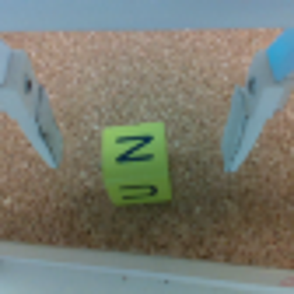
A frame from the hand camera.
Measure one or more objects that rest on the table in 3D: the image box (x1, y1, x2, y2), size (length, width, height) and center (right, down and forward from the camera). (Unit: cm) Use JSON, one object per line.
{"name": "yellow-green letter cube", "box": [102, 122, 172, 206], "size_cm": [3.6, 3.6, 3.4], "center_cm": [-0.5, 1.1, 21.4]}

